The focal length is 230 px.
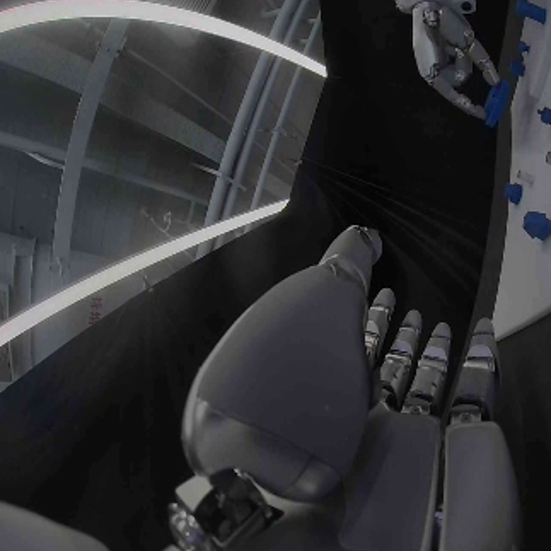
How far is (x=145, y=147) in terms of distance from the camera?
2011mm

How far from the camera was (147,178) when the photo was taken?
214.1 centimetres

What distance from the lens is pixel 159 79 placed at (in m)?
1.868

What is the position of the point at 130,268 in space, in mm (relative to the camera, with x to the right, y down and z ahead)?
(-955, -22, 1405)

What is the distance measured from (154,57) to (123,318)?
2.122m

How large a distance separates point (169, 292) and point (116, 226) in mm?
1815

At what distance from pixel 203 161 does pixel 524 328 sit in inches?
109.10

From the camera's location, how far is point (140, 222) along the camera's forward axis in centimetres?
233.7

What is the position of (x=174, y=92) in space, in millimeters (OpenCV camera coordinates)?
(-1091, -1450, 2029)

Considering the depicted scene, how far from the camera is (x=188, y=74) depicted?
205.0cm

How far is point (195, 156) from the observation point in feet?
7.845

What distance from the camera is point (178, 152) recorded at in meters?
2.253

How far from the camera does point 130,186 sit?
6.941ft

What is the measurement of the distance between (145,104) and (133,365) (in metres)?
2.000

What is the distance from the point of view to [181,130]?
6.909 ft

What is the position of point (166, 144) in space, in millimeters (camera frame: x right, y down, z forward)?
(-1143, -1029, 2128)
